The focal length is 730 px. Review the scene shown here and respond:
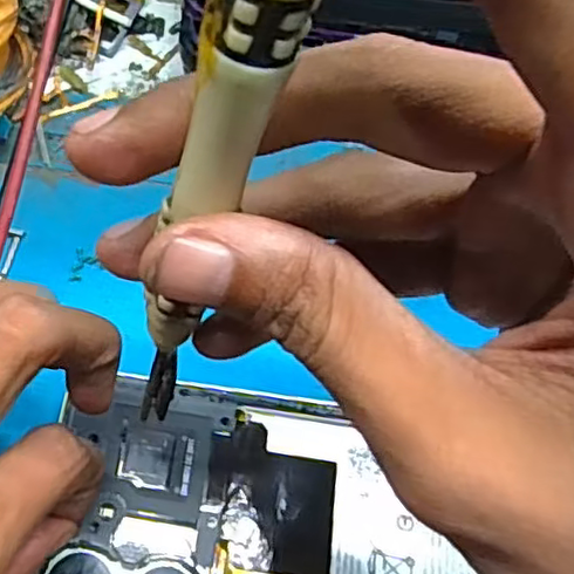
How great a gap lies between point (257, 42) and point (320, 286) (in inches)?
1.48

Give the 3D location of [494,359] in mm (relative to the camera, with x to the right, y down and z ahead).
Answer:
(29, 10, 110)

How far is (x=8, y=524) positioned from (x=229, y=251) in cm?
8.1

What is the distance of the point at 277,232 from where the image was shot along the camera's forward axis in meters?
0.112

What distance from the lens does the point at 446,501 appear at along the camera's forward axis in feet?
0.350

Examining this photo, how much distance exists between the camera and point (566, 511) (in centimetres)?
10.4

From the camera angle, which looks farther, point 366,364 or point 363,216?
point 363,216

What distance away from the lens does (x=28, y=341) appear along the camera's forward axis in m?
0.145

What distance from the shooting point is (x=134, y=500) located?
202 millimetres

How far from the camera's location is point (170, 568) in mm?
191

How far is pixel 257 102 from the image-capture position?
0.098m

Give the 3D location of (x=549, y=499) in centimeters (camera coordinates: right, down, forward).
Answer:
(3.4, 2.8, 10.4)

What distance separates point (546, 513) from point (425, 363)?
25mm

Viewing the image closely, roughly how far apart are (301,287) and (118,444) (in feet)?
0.387

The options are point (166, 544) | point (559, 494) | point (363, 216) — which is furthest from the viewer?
point (166, 544)

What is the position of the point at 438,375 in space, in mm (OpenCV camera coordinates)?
(21, 13, 110)

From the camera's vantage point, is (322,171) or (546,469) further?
(322,171)

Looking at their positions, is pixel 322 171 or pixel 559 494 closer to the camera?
pixel 559 494

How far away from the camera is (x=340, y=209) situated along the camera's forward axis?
0.437 ft

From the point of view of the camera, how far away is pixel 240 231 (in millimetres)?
110

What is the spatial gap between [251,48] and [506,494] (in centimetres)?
6.8

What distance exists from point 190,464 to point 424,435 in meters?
0.115

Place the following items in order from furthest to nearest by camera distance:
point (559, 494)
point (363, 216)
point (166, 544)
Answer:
point (166, 544)
point (363, 216)
point (559, 494)
